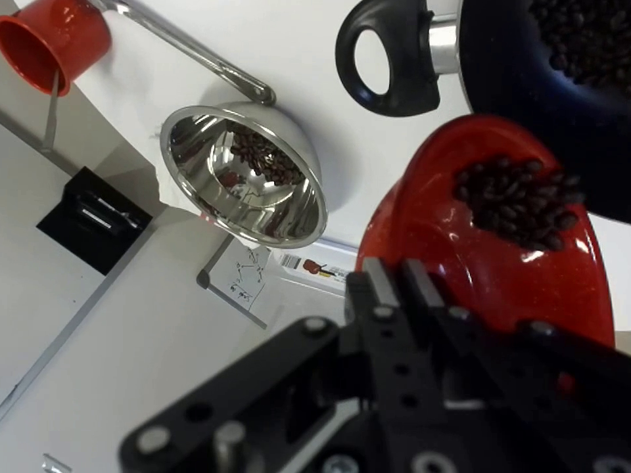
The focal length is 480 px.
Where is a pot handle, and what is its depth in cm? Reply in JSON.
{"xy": [396, 18], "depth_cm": 26.9}
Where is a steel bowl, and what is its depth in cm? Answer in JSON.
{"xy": [273, 214], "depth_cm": 56.1}
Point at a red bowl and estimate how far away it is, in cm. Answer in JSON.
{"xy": [513, 283], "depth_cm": 21.7}
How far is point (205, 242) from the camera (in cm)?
137.0
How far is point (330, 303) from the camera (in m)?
0.651
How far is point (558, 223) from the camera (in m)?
0.205
